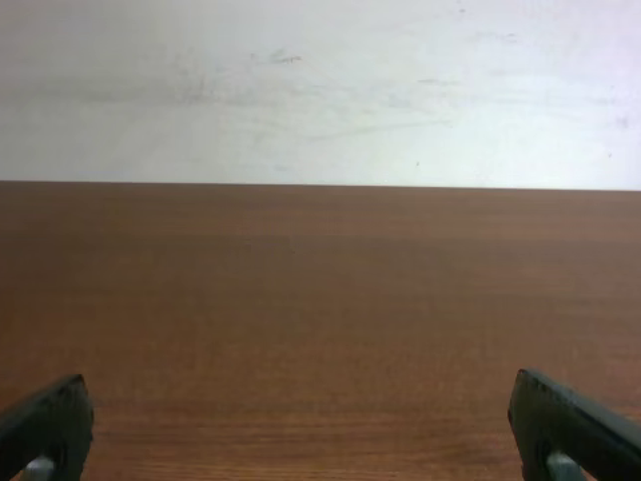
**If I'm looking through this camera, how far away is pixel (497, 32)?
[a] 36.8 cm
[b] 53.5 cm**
[b] 53.5 cm

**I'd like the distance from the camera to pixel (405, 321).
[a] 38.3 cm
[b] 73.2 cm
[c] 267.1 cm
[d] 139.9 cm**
[a] 38.3 cm

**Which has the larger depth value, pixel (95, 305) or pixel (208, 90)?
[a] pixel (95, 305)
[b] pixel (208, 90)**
[b] pixel (208, 90)

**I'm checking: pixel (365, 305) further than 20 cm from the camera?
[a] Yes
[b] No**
[a] Yes

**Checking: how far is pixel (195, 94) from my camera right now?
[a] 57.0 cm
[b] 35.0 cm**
[a] 57.0 cm

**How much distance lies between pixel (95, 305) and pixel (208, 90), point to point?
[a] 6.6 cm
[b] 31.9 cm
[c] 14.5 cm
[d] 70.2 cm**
[b] 31.9 cm

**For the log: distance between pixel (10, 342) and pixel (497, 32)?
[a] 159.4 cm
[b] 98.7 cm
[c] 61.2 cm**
[c] 61.2 cm

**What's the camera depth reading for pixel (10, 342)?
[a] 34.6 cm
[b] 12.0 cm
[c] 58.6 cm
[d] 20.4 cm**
[a] 34.6 cm

